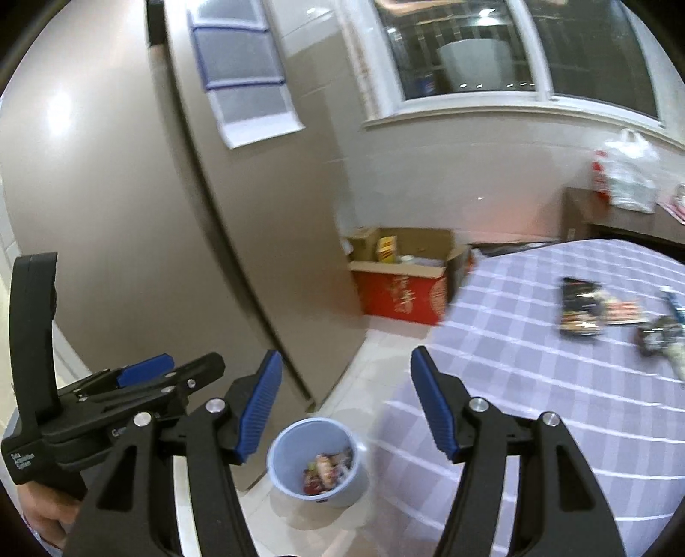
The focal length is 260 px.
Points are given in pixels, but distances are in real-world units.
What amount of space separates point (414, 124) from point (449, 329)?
3.294ft

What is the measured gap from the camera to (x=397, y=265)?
1.100 metres

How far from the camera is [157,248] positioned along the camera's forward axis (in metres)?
0.439

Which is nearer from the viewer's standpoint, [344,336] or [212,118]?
[212,118]

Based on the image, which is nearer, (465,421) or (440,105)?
(465,421)

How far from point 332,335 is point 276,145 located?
2.300ft

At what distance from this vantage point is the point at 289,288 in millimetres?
783

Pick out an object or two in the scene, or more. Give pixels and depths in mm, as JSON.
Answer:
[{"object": "checked bench", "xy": [513, 385], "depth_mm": 164}]

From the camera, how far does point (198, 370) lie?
5.29 inches

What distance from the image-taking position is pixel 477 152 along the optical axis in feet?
2.784

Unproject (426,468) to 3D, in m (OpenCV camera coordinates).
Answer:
(0.056, 0.122, 0.141)

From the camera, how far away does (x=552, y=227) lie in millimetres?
817

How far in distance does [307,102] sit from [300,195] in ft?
2.347

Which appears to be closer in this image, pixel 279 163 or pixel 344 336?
pixel 279 163

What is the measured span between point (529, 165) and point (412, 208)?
22.67 inches

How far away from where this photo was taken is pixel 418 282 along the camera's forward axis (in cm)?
109.7

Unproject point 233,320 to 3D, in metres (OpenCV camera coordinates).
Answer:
(-0.279, 0.085, 0.624)

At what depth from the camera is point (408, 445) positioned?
16.1 cm
